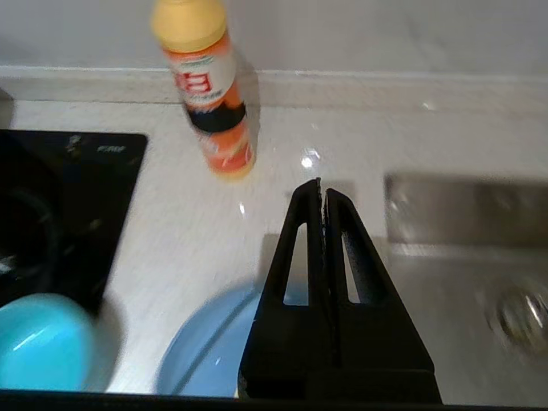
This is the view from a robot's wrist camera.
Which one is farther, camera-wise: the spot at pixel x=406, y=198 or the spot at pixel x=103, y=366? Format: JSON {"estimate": "spot at pixel x=406, y=198"}
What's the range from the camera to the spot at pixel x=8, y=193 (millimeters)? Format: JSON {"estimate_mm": 416}
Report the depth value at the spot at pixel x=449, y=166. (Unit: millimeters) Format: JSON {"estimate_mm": 404}
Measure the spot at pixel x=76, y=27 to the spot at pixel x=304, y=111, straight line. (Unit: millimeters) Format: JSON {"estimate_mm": 277}
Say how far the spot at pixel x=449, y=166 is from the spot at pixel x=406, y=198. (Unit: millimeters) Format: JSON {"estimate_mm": 67}
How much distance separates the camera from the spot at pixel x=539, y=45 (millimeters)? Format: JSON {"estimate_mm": 391}
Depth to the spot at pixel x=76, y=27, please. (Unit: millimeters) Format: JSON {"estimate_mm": 426}
